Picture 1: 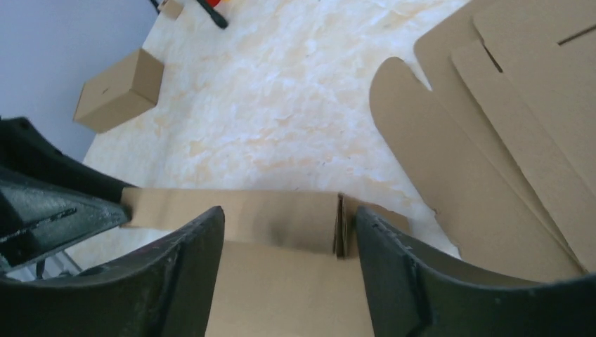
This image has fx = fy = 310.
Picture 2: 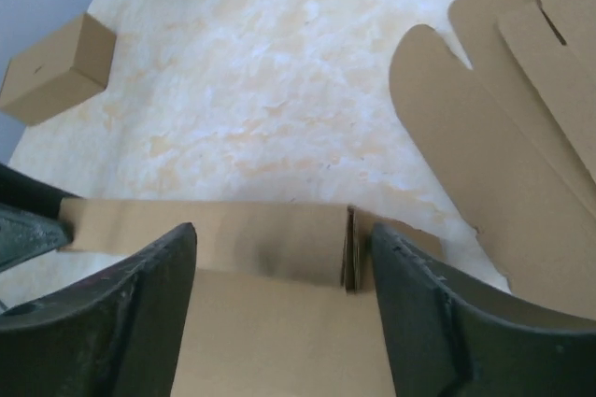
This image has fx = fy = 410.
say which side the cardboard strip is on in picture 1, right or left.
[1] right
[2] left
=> [1] right
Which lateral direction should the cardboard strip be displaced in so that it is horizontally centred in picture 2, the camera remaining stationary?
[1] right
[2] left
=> [2] left
